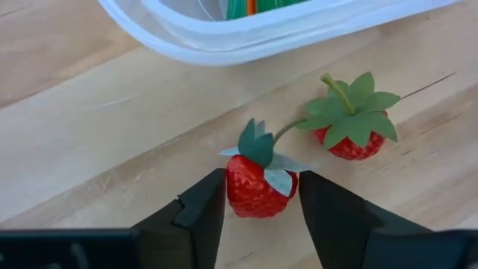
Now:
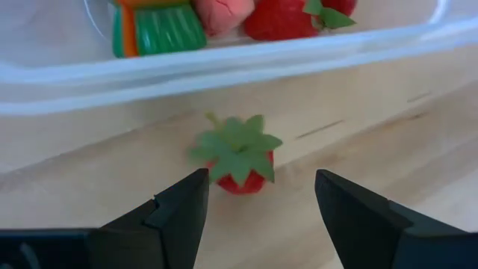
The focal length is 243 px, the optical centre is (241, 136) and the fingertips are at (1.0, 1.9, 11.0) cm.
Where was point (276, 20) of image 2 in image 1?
out of view
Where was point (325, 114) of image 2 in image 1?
[434, 67]
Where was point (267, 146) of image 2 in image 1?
[384, 105]
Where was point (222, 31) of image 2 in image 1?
out of view
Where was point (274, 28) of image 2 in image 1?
out of view
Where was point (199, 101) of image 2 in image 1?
[304, 64]
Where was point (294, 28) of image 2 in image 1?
out of view
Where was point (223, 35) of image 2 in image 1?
out of view
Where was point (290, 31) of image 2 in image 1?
out of view
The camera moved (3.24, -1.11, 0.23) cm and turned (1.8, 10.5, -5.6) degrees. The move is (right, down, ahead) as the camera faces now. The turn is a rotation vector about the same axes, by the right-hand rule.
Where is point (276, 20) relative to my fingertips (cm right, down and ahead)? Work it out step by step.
Same point in image 1: out of view, so can't triangulate
Estimated depth ≈ 10.9 cm
Right of the camera = (x - centre x) * depth / focal length = (276 - 241) * 10.9 / 243 = 1.6 cm
Down from the camera = (y - centre y) * depth / focal length = (20 - 136) * 10.9 / 243 = -5.2 cm
Offset = (right, down, depth) - fingertips = (1.6, -5.2, 10.9) - (1.0, 1.9, 11.0) = (0.6, -7.1, -0.1) cm
Between the fingers? no
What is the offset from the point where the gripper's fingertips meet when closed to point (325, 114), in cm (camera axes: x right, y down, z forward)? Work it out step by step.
Same point in image 1: (434, 67)
Lens distortion: small
With the camera's turn undone = (434, 67) rotated by (-1.8, -10.5, 5.6) degrees = (374, 97)
Parallax in x = 374 - 325 = 49 px
Pixels from centre = 374 - 241 = 133 px
Depth = (focal length * move right - pixels from centre * move ahead) / parallax = (243 * 3.24 - 133 * 0.23) / 49 = (787.32 - 30.59) / 49 = 756.73 / 49 = 15.4 cm
Right of the camera = (x - centre x) * depth / focal length = (325 - 241) * 15.4 / 243 = 5.3 cm
Down from the camera = (y - centre y) * depth / focal length = (114 - 136) * 15.4 / 243 = -1.4 cm
Offset = (right, down, depth) - fingertips = (5.3, -1.4, 15.4) - (1.0, 1.9, 11.0) = (4.3, -3.3, 4.4) cm
Between the fingers? no
